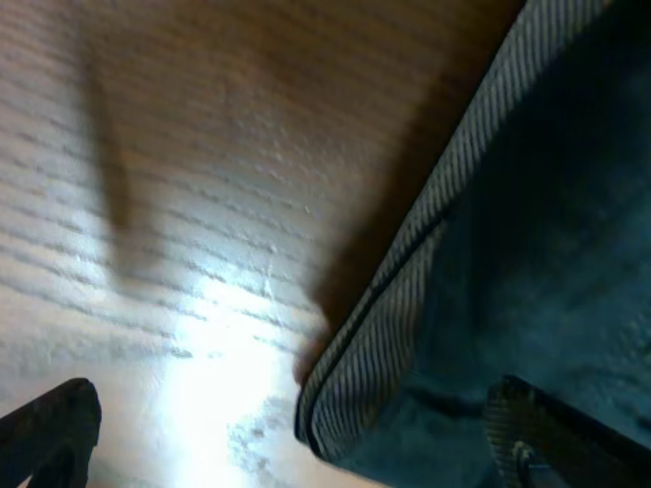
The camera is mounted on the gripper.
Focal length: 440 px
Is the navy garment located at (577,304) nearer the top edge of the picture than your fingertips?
yes
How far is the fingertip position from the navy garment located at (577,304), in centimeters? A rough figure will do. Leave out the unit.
10
